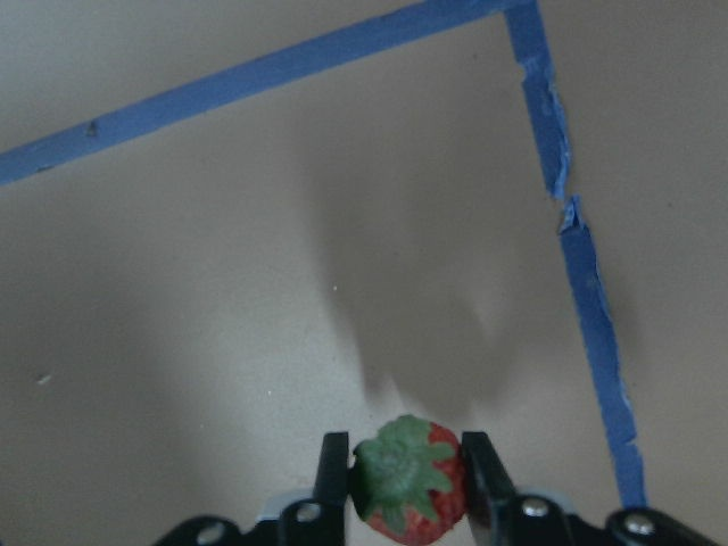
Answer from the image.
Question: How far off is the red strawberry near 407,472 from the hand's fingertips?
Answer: That's about 2.6 cm.

